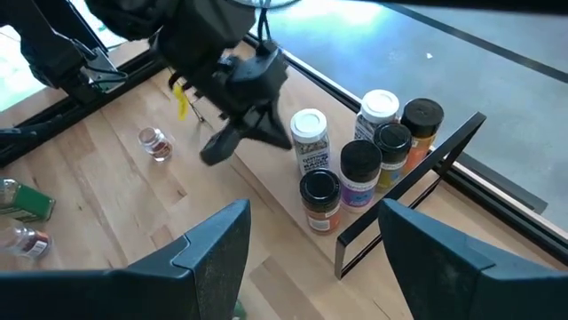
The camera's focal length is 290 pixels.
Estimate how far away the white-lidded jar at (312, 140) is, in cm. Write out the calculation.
True size ≈ 3.7 cm
Edge pixels: (294, 144), (327, 137)
Size in pixels = √((327 − 294)² + (144 − 137)²) = 34 px
Depth = focal length × true size ÷ size in pixels = 290 × 3.7 ÷ 34 = 31.6 cm
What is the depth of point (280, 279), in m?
0.406
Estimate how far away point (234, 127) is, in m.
0.338
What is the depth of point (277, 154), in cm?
46.7
